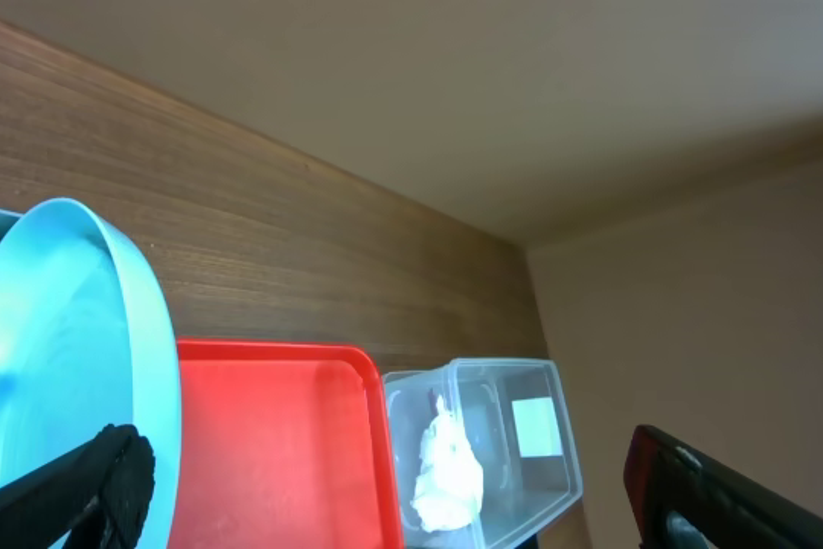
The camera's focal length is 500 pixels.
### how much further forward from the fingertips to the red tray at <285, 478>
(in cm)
21.8 centimetres from the fingertips.

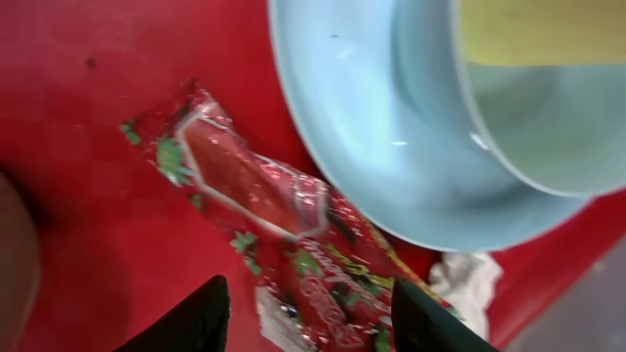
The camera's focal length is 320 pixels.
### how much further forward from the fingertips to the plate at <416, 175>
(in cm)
5.7 centimetres from the fingertips.

